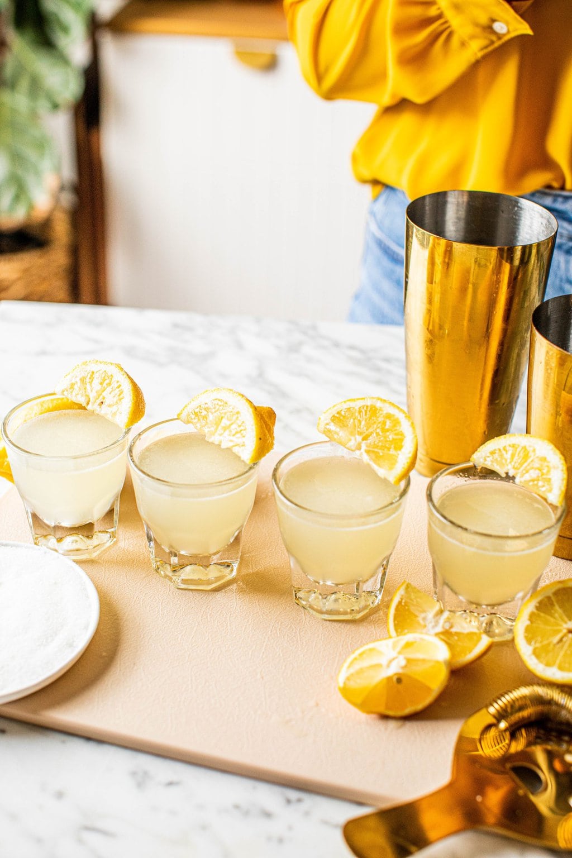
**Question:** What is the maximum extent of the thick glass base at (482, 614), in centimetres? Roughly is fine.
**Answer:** 5 cm

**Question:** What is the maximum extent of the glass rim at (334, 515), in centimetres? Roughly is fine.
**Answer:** 7 cm

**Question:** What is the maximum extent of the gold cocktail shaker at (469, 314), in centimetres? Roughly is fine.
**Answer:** 17 cm

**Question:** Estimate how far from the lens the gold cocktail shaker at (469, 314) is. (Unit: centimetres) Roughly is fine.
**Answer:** 83 cm

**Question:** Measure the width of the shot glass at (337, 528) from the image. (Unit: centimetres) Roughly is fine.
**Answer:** 7 cm

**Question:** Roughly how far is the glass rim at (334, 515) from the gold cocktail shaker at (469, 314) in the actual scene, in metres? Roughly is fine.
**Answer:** 0.18 m

